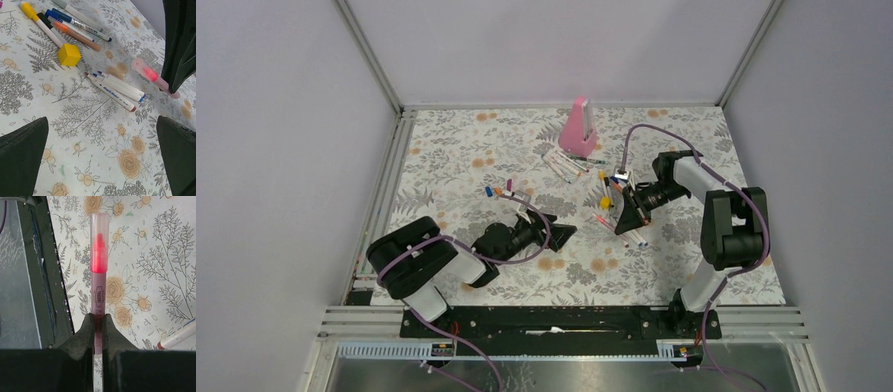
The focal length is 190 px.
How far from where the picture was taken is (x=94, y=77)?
0.334 m

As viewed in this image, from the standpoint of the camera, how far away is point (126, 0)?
653mm

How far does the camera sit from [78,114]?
0.919 ft

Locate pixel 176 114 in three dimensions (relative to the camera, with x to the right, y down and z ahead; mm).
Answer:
(181, 37, 438)

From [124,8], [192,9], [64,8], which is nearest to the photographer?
[192,9]

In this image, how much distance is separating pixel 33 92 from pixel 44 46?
93 mm

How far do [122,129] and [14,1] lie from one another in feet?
0.930

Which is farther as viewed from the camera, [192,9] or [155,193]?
[155,193]

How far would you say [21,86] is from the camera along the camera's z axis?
9.91 inches

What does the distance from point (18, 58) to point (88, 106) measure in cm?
12.2

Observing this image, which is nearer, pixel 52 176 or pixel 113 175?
pixel 52 176

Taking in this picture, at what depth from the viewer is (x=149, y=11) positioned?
0.671 metres

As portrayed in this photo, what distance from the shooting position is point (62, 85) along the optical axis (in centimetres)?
29.1

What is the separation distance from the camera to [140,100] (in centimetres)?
37.5

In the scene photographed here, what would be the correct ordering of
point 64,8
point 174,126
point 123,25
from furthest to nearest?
point 123,25
point 64,8
point 174,126

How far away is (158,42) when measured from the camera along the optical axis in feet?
2.010

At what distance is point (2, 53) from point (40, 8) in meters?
0.146

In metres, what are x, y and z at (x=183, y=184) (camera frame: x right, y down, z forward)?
(0.045, 0.045, 0.098)

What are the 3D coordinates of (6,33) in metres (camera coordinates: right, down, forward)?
(-0.133, -0.095, 0.284)

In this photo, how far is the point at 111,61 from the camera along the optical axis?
1.313ft

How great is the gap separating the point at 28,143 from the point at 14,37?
0.227m

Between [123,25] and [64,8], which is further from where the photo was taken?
[123,25]

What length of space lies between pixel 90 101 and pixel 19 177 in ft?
0.697
